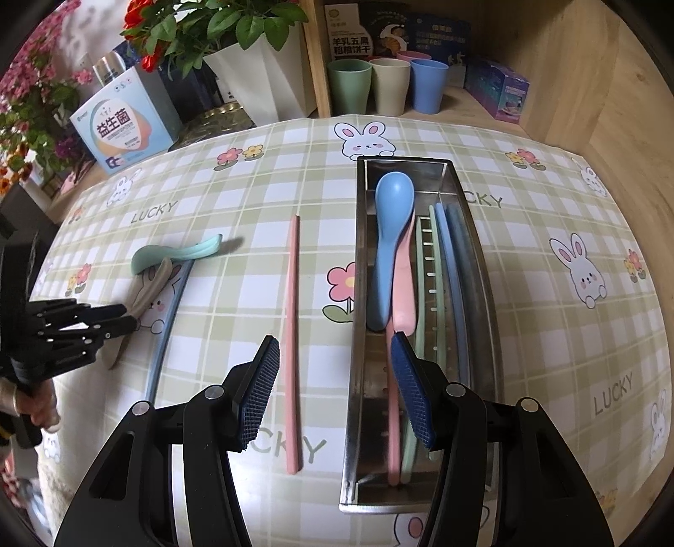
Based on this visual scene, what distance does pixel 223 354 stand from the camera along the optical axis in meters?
0.195

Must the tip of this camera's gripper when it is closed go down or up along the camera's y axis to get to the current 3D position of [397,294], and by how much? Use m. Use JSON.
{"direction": "up", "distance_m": 0.026}

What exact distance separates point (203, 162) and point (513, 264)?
0.433 meters

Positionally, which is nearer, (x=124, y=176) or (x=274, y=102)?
(x=274, y=102)

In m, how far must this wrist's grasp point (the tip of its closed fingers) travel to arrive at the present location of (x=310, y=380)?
0.065

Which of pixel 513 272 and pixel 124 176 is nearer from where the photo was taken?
pixel 513 272

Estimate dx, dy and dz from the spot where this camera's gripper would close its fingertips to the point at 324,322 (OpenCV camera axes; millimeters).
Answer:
(-7, -3, 72)

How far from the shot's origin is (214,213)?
0.277 meters

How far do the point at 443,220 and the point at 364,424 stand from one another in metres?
0.192

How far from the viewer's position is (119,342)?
202 mm

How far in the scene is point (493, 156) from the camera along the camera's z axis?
0.291 meters

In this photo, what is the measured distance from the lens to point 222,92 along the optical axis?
1.670ft

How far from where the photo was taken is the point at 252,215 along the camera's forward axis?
0.267m

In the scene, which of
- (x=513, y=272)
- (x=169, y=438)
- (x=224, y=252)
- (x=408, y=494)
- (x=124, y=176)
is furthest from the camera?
(x=124, y=176)

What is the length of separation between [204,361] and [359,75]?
1.391ft

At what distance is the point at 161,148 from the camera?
457mm

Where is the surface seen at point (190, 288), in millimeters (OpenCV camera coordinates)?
(-140, 8, 230)

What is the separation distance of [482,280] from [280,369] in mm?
161

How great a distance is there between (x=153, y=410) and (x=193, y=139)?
0.583m

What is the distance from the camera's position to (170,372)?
189 mm

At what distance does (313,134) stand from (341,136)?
4.1 cm

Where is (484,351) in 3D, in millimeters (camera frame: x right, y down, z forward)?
(102, 48, 148)

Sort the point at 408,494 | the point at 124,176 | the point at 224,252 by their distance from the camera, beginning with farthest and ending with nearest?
the point at 124,176
the point at 224,252
the point at 408,494

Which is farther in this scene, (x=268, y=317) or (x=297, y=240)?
(x=297, y=240)

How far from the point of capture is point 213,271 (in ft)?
0.776

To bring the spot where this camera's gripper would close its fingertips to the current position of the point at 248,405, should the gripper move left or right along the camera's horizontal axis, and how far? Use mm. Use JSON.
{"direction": "left", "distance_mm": 29}

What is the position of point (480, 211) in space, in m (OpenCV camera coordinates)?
(0.159, -0.073, 0.241)
